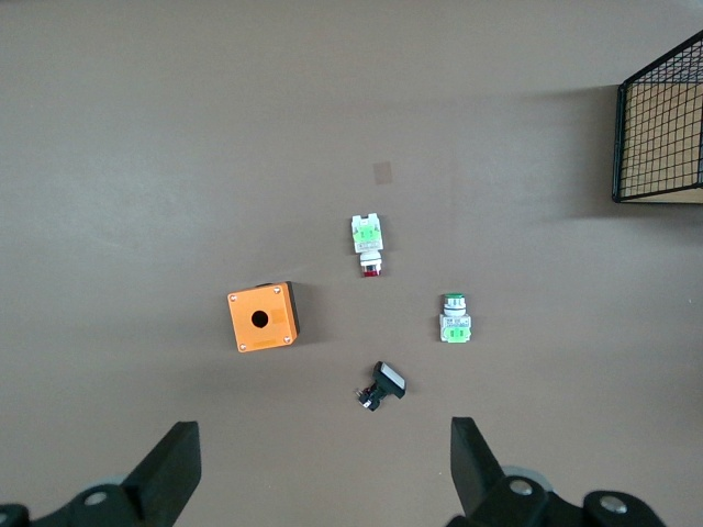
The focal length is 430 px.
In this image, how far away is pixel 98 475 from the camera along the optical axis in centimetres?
62.5

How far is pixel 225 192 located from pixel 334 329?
0.243 metres

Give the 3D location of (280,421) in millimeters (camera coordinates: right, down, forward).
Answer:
(-106, 219, 609)

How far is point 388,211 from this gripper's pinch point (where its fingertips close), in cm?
44.4

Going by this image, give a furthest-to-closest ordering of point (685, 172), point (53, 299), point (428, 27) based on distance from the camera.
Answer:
point (53, 299) > point (428, 27) > point (685, 172)

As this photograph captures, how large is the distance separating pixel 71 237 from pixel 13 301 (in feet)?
0.423

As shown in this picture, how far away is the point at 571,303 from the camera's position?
0.582m

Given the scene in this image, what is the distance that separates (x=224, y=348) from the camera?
0.604 metres

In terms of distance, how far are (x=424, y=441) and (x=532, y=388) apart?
0.169 meters

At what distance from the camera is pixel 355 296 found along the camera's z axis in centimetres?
59.2

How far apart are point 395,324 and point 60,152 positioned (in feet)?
1.731

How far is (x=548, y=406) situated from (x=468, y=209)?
0.299m

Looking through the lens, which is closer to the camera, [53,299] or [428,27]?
[428,27]

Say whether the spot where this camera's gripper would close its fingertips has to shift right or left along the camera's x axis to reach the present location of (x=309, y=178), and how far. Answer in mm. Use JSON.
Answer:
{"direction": "left", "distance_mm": 52}

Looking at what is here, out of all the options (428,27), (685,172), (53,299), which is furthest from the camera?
(53,299)

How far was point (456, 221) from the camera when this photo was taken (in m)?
0.580

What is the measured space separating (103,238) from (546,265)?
0.619 meters

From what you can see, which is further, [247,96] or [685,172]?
[247,96]

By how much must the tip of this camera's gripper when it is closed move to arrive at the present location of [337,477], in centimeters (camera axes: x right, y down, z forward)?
(-1.4, 24.0, 44.8)

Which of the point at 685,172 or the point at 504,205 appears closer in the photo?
the point at 685,172

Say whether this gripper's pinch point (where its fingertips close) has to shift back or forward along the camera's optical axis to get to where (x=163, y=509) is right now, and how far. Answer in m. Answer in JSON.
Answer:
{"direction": "back", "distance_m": 0.044}

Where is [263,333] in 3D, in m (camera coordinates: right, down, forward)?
(-0.115, 0.082, 0.535)

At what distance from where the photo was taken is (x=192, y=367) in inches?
23.91

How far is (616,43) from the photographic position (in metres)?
0.556

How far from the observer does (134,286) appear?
0.601 metres

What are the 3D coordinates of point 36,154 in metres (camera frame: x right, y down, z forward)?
(-0.447, -0.160, 0.593)

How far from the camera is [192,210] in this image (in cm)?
59.1
